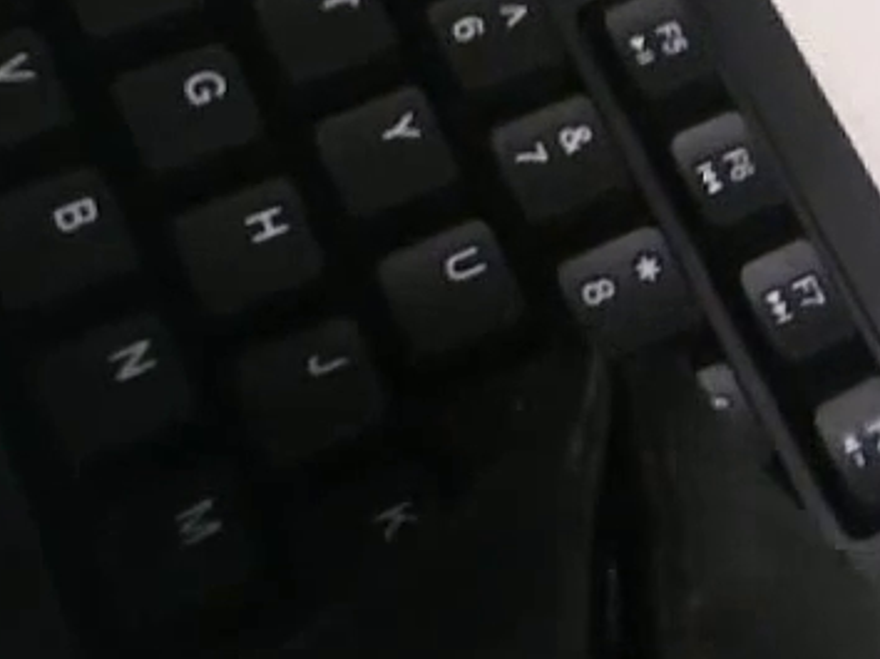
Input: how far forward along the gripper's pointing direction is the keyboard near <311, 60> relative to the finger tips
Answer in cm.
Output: 4.6 cm
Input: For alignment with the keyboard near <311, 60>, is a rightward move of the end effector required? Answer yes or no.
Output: no
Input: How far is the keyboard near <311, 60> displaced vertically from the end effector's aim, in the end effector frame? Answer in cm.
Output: up: 3.2 cm
